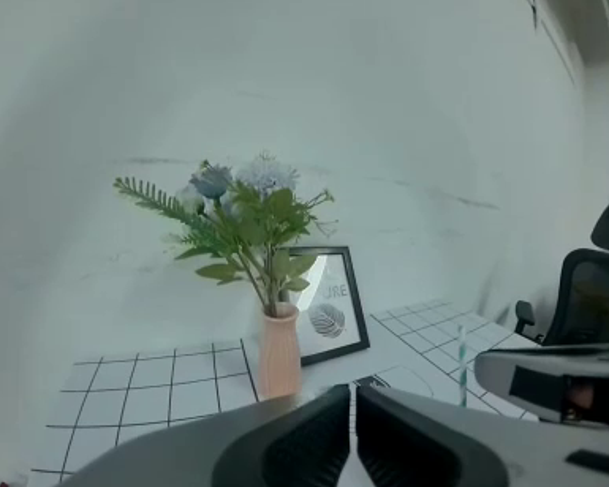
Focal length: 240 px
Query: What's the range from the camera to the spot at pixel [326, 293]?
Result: Roughly 43.7 cm
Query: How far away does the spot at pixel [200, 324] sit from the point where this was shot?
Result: Roughly 41.8 cm
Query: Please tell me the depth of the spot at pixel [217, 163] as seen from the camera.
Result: Roughly 38.0 cm
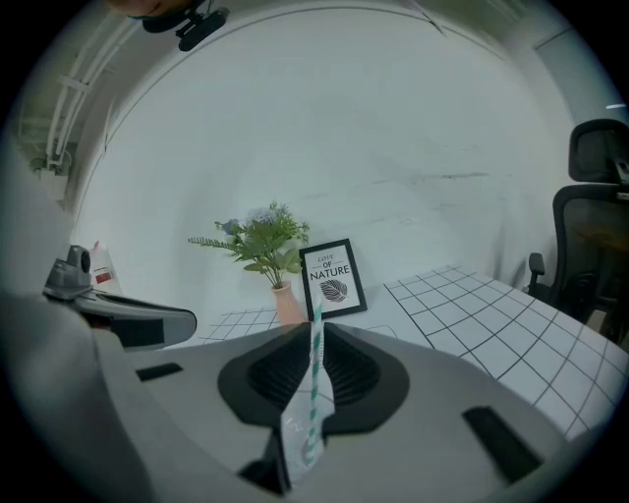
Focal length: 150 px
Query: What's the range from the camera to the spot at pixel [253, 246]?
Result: Roughly 31.4 cm
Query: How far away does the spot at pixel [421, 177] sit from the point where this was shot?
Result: Roughly 39.5 cm
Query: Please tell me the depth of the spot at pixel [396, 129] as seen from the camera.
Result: Roughly 36.8 cm
